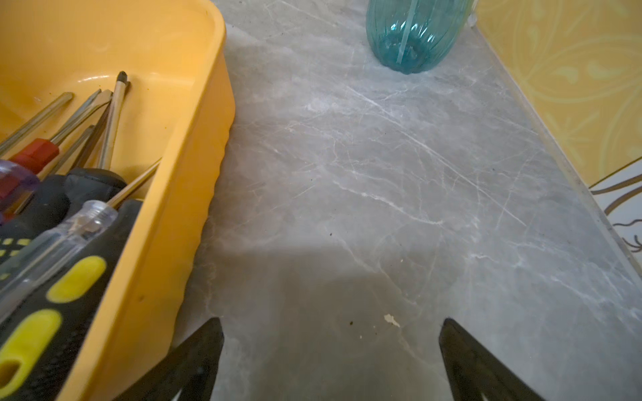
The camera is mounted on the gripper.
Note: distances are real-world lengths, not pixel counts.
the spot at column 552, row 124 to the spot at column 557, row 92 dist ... 3.5cm
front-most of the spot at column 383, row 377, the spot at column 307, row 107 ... the spot at column 383, row 377
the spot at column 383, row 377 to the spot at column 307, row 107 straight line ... 19.7cm
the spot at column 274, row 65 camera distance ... 22.8cm
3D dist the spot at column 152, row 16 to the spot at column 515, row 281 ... 30.9cm
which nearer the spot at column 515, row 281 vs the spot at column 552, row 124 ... the spot at column 515, row 281
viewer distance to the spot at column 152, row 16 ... 15.8cm
